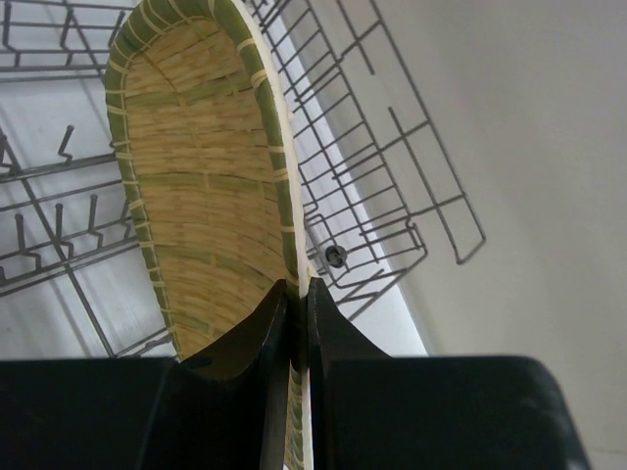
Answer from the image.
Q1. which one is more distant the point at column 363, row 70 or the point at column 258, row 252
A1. the point at column 363, row 70

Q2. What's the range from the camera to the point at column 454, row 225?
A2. ~61.9 cm

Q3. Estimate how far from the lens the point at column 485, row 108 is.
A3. ~54.1 cm

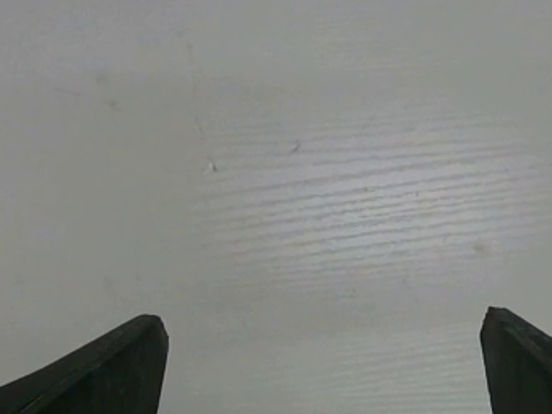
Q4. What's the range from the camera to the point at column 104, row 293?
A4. ~28.5 cm

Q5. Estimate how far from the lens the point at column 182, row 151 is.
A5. ~29.3 cm

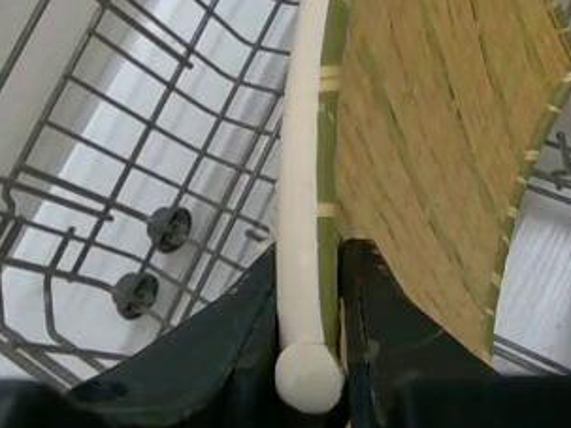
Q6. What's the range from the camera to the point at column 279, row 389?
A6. ~9.7 cm

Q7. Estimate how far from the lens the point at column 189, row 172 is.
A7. ~54.3 cm

